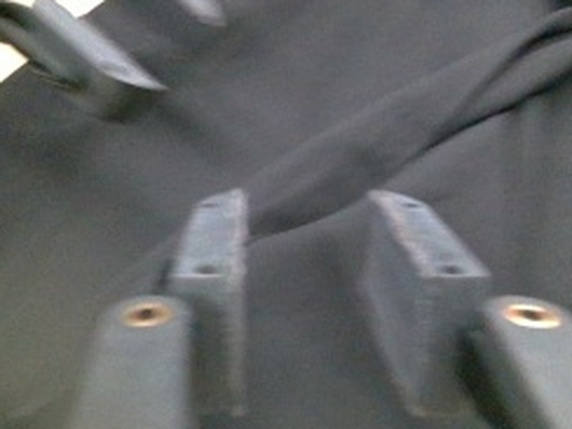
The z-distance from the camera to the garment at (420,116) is 18.5 centimeters.
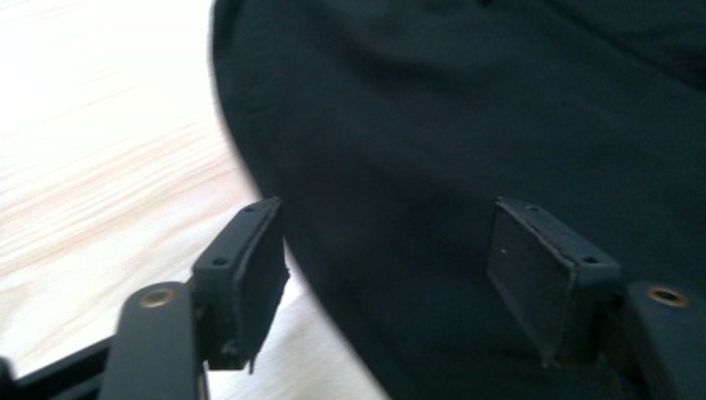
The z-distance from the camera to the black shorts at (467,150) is 18.1 centimeters.
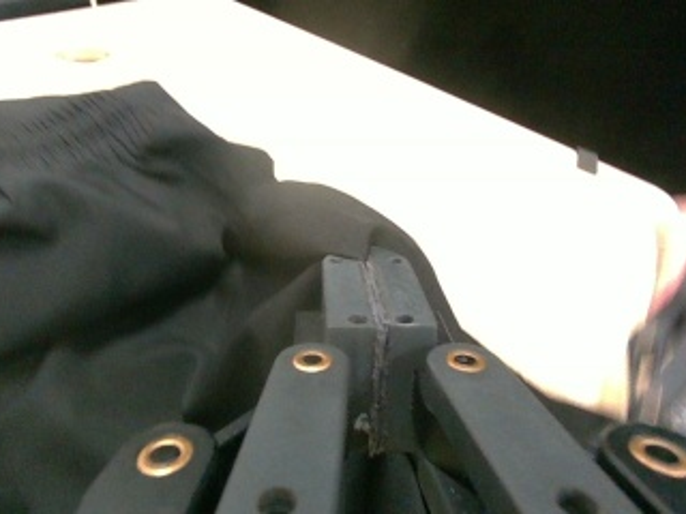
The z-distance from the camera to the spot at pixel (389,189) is 36.1 centimeters.
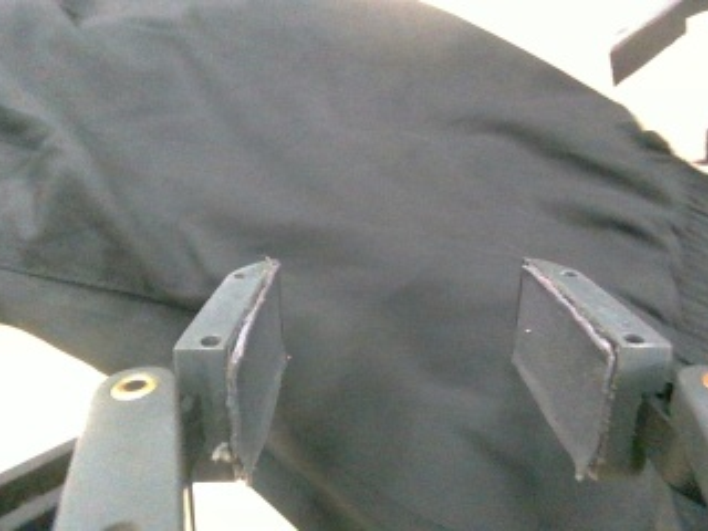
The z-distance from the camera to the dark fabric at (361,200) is 21.3 centimeters.
